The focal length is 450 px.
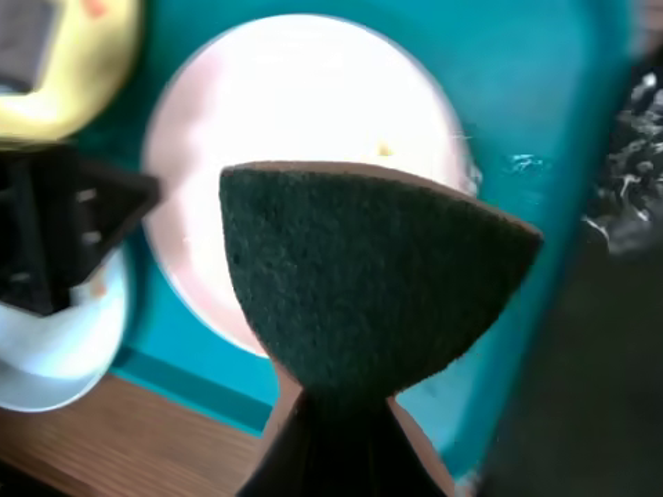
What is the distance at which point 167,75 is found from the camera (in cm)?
27.1

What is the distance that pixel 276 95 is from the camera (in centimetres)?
24.9

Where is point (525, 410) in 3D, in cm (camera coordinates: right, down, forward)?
(10.6, 8.9, 24.2)

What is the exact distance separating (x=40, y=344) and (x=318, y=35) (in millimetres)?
294

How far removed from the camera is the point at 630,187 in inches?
8.16

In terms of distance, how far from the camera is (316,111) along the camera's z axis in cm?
24.4

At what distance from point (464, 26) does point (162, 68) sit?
0.176 meters

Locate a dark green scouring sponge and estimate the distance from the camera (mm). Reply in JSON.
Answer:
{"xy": [372, 276], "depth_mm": 73}

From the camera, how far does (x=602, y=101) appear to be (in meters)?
0.202

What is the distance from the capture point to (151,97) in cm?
27.8

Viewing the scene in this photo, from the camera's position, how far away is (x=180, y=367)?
0.314m

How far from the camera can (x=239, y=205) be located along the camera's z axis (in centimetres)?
7.9

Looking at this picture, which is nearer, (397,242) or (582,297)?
(397,242)

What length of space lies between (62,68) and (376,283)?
30.4cm

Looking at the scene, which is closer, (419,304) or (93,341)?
(419,304)

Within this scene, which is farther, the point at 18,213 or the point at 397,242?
the point at 18,213

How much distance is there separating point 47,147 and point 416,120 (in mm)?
161

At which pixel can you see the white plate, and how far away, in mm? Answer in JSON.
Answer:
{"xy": [303, 124], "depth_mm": 248}

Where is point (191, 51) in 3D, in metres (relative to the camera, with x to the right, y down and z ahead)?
(-0.082, -0.116, 0.263)
